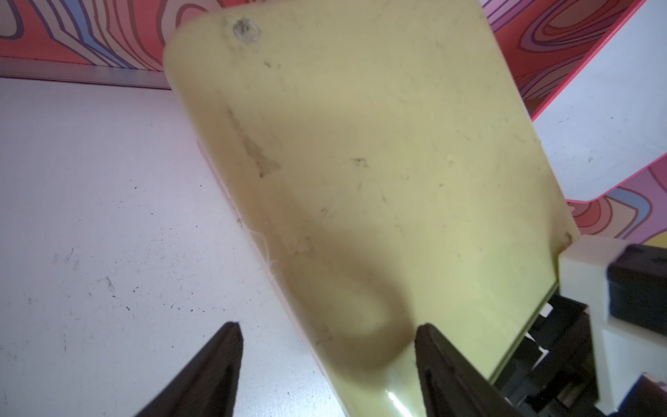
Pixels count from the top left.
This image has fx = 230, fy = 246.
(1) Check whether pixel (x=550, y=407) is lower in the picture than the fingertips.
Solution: Yes.
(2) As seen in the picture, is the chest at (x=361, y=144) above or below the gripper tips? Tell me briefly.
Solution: The chest at (x=361, y=144) appears above the gripper tips in the picture.
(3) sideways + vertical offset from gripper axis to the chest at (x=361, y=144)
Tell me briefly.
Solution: Shift 0.012 m to the right and 0.064 m up.
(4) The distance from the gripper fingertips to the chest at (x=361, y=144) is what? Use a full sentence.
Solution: From the end effector fingertips to the chest it is 0.076 m.
